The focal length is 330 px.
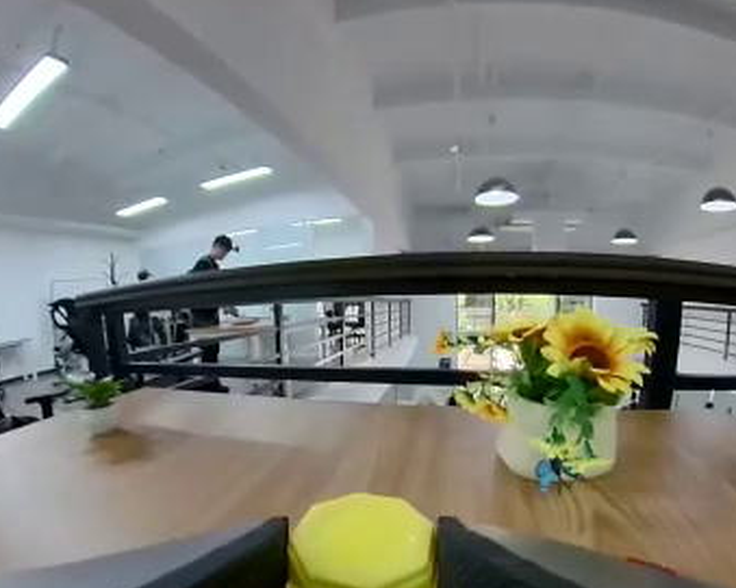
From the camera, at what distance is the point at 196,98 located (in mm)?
3555

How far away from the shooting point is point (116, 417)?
40.0 centimetres

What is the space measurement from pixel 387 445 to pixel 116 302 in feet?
2.995

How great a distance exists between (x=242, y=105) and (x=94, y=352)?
164.2cm

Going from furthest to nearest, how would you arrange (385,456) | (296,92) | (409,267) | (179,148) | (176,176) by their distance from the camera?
1. (176,176)
2. (179,148)
3. (296,92)
4. (409,267)
5. (385,456)

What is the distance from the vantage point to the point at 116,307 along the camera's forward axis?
0.840m

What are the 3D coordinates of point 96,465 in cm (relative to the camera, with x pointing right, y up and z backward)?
(-33.1, -19.0, -28.9)

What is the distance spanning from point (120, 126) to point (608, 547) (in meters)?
5.449

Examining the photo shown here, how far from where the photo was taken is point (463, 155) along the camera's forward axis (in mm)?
5207

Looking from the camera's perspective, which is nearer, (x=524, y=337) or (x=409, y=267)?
(x=524, y=337)

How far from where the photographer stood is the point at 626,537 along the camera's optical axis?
0.540 feet

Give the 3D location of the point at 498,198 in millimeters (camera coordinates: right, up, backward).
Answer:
(1509, 1153, -3750)

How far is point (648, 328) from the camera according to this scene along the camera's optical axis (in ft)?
1.776

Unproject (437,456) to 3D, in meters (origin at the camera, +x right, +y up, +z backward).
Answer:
(0.079, -0.179, -0.331)

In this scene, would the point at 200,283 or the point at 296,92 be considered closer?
the point at 200,283

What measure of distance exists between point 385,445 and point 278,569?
0.312 metres

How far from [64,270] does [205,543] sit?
6662 millimetres

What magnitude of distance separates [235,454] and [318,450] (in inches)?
3.98

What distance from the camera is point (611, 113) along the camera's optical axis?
367.4 cm

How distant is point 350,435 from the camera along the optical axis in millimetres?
401

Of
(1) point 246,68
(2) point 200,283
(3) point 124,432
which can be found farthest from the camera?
(1) point 246,68

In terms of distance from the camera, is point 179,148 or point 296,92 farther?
point 179,148

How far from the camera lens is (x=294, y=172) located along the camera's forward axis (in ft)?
16.856
